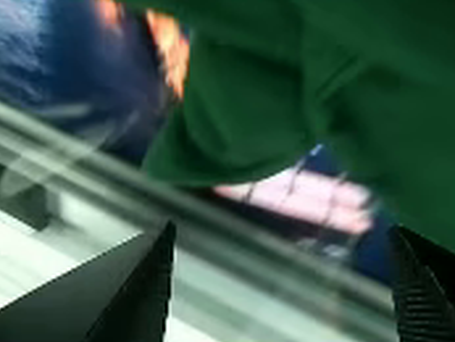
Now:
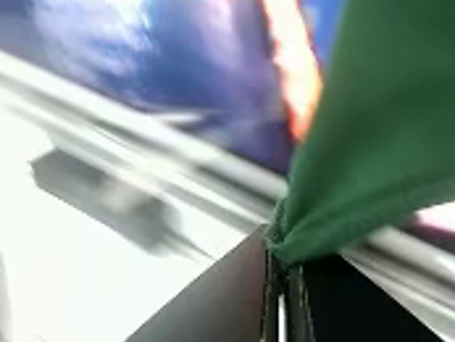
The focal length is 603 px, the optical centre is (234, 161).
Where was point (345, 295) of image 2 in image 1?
on the gripper
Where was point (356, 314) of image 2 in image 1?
on the gripper
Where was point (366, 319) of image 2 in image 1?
on the gripper
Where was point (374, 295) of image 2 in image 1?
on the gripper
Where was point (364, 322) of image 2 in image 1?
on the gripper
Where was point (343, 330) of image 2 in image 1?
on the gripper
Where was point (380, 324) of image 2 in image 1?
on the gripper
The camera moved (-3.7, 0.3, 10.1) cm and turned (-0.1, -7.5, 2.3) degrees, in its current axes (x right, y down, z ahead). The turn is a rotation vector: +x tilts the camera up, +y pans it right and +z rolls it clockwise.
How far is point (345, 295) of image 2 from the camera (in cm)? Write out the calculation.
Match in image 1: it moves with the camera, so can't triangulate
Depth ≈ 12.5 cm
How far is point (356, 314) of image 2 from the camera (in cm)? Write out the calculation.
Match in image 1: it moves with the camera, so can't triangulate
Depth ≈ 11.6 cm
